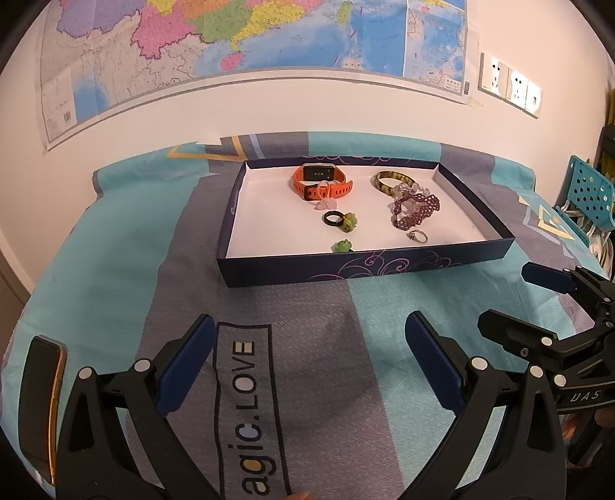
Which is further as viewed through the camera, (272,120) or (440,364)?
(272,120)

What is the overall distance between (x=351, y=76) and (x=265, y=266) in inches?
12.93

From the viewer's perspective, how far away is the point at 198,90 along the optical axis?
0.286 meters

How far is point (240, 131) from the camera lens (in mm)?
345

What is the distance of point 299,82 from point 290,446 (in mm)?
422

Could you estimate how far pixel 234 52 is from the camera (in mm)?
253

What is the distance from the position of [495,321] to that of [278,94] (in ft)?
1.266

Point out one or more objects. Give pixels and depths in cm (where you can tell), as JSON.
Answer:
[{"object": "orange watch", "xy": [321, 181]}, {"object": "shallow dark blue box", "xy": [346, 267], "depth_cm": 17.9}, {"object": "map", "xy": [230, 39]}, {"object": "purple bead bracelet", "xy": [415, 210]}, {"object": "black ring", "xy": [333, 218]}, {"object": "dark phone", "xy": [38, 404]}]

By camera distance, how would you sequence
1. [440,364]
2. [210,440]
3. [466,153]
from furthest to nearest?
1. [466,153]
2. [210,440]
3. [440,364]

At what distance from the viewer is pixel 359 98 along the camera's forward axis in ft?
1.070

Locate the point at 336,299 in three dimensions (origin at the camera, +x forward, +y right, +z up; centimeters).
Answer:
(17.6, 2.0, -3.9)

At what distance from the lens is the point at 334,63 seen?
0.931 ft

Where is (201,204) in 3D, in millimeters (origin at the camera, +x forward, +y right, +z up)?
(267, -133, 54)

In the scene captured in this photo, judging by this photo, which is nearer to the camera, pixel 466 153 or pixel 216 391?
pixel 216 391

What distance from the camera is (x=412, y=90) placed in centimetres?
31.4

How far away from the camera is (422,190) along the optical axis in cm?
25.6

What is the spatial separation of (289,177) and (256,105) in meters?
0.143

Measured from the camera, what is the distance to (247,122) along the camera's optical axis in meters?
0.336
